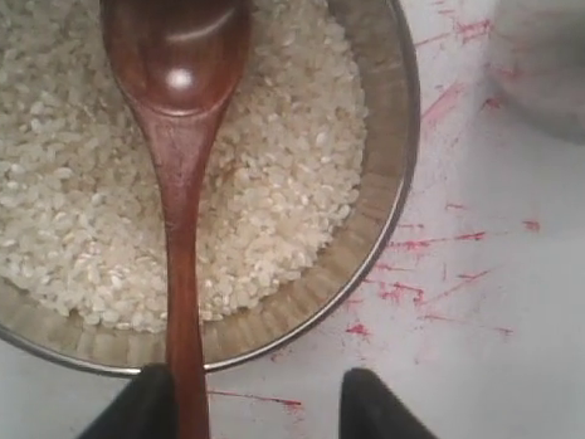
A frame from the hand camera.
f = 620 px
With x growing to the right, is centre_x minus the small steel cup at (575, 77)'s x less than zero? yes
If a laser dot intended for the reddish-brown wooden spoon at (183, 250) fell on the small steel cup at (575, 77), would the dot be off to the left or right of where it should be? right
